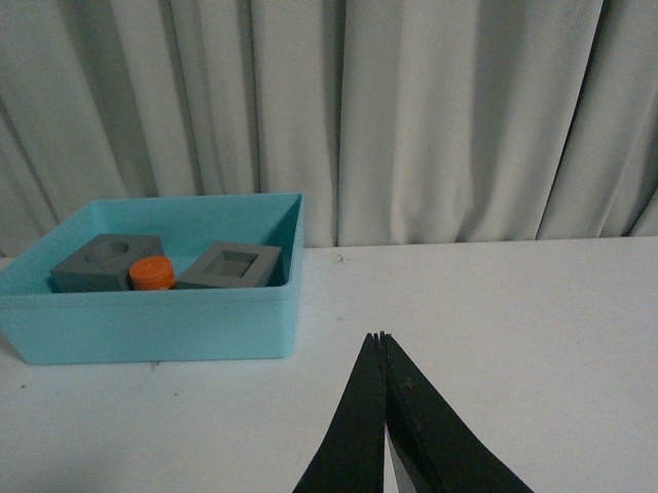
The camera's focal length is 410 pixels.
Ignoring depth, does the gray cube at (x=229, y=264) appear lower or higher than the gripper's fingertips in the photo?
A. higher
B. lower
A.

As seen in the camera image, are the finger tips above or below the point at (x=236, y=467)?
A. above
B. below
A.

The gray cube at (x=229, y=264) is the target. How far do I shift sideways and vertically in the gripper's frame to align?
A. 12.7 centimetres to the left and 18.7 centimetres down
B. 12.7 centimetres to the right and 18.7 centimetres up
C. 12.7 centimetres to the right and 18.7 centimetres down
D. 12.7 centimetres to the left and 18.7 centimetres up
A.

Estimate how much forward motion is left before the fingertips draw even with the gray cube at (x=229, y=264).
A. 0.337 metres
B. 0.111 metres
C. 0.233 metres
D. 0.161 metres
A.

